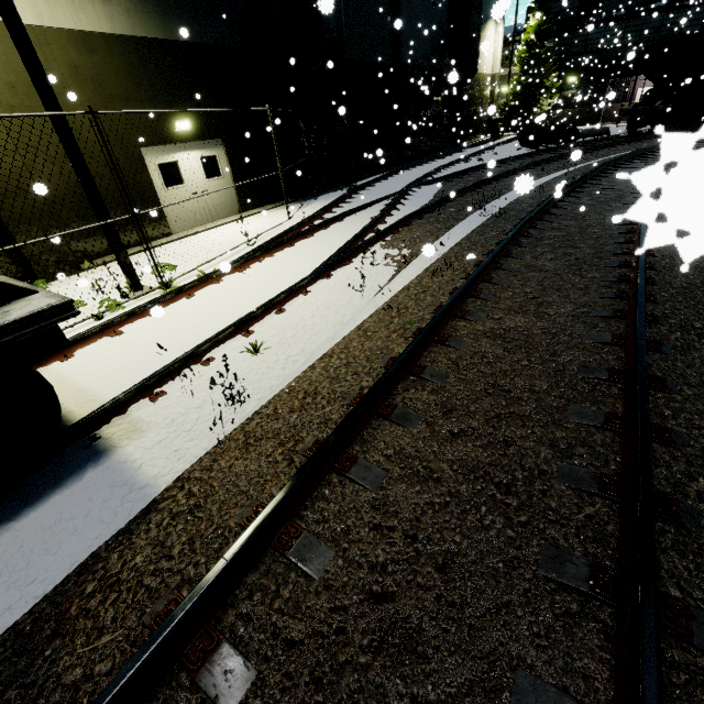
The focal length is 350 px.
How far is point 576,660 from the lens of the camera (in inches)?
69.6

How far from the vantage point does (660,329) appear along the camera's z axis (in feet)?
13.4

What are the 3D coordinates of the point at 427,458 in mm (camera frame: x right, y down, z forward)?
(625, 880, 2918)

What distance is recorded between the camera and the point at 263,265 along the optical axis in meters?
7.52

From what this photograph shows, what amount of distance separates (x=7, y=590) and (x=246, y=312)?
391cm

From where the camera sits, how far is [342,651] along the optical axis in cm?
190

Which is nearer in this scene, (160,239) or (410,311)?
(410,311)

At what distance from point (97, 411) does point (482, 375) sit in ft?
13.0

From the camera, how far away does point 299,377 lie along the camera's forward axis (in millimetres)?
4223

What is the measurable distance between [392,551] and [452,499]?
0.59 meters

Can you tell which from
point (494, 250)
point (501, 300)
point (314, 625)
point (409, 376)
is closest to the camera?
point (314, 625)

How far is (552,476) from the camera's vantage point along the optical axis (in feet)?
8.70

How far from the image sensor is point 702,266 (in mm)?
5520

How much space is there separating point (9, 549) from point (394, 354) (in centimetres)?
371

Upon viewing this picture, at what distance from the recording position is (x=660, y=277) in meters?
5.17

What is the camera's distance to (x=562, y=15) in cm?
3328

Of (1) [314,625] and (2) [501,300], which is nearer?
(1) [314,625]

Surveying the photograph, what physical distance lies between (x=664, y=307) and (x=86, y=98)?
12941mm

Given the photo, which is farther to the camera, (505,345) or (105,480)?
(505,345)

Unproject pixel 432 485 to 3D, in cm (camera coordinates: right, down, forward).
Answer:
(62, 102, 270)

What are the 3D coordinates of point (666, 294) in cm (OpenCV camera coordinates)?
(423, -78, 475)

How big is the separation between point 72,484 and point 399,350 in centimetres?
343

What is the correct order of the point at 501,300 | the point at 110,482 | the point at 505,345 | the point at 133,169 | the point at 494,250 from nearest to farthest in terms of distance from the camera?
the point at 110,482 < the point at 505,345 < the point at 501,300 < the point at 494,250 < the point at 133,169
